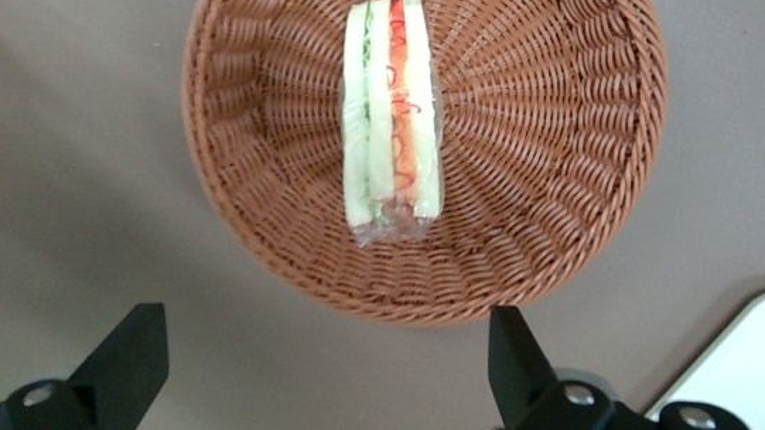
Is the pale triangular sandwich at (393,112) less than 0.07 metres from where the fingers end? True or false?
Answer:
false
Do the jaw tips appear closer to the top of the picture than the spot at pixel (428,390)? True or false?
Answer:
true
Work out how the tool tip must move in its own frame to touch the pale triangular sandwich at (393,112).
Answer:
0.024 metres to the right, 0.043 metres up, 0.143 metres forward
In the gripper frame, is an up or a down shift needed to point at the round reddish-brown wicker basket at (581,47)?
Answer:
up
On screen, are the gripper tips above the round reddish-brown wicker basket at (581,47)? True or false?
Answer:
false
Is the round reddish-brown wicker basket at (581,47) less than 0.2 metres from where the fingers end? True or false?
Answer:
false
